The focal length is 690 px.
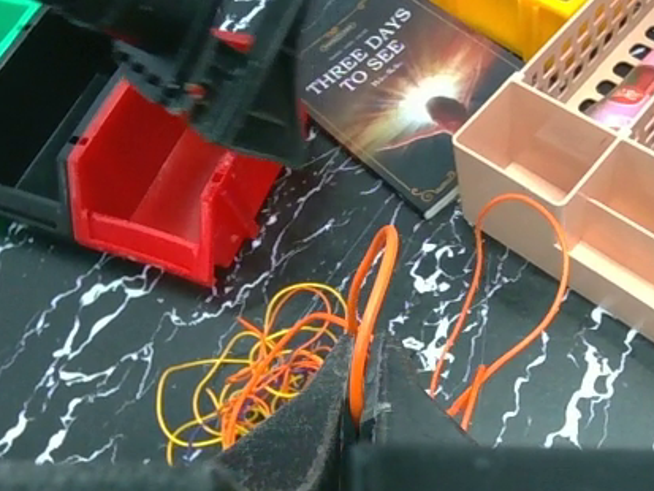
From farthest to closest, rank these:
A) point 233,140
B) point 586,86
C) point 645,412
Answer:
point 586,86
point 645,412
point 233,140

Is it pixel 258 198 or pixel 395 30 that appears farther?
pixel 395 30

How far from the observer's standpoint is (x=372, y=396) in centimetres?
10.6

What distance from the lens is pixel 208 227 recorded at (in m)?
0.471

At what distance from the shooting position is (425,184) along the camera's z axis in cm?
51.0

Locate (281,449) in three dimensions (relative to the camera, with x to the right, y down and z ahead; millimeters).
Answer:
(-5, 25, 84)

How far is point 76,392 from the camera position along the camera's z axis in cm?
50.4

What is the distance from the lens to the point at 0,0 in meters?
0.628

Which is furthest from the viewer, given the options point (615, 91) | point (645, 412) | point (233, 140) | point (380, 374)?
point (615, 91)

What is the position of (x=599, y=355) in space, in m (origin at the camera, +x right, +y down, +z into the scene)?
(0.175, 0.071, 0.423)

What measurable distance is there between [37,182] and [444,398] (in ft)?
1.294

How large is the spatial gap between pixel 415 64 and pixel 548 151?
154 mm

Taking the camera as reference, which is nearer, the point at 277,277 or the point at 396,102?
the point at 277,277

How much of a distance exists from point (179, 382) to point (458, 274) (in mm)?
208

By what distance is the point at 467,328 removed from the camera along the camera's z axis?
0.454 metres

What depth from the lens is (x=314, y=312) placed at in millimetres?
489

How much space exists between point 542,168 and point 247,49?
0.233 metres

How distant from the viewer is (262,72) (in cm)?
36.5

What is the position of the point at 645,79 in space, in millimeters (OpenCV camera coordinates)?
(228, -119, 473)

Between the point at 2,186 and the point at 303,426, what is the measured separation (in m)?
0.534

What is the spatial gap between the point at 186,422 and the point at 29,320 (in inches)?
6.36

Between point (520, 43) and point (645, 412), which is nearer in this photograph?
point (645, 412)

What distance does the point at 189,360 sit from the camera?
0.494 metres
